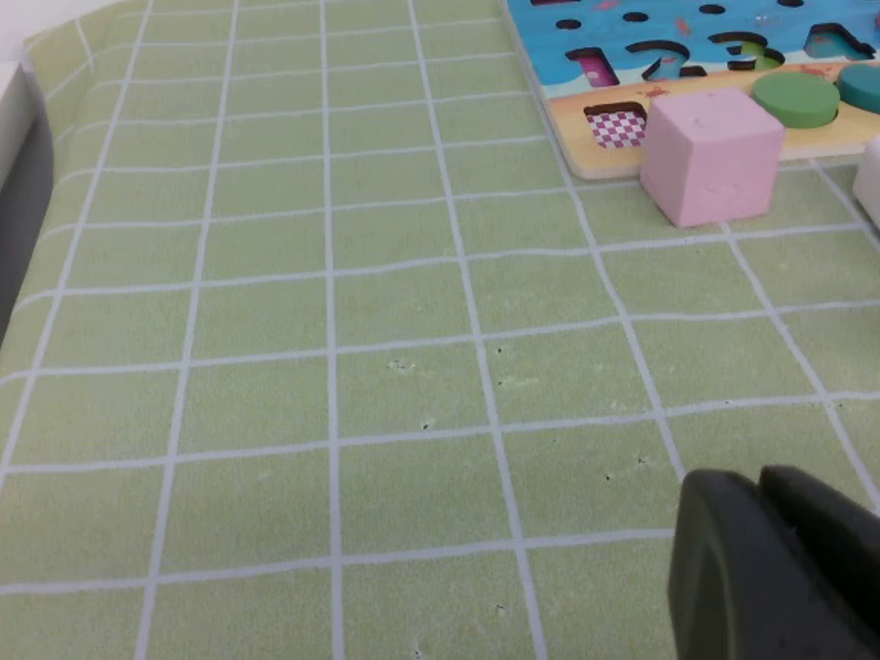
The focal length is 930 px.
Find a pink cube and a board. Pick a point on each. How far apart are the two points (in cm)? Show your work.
Pink cube: pixel (712, 147), depth ≈ 31.9 cm
Board: pixel (607, 45), depth ≈ 44.9 cm
Difference across the image ≈ 7.1 cm
Depth difference = 44.9 - 31.9 = 13.0 cm
Distance = √(difference across the image² + depth difference²) = √(7.1² + 13.0²) = 14.8 cm
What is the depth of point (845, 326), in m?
0.30
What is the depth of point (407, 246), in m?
0.34
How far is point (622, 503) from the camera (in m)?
0.25
